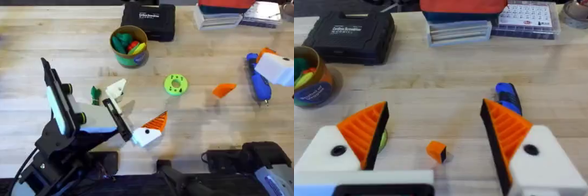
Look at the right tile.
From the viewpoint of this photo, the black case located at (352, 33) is 565 millimeters away.
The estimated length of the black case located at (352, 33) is 241 millimeters.
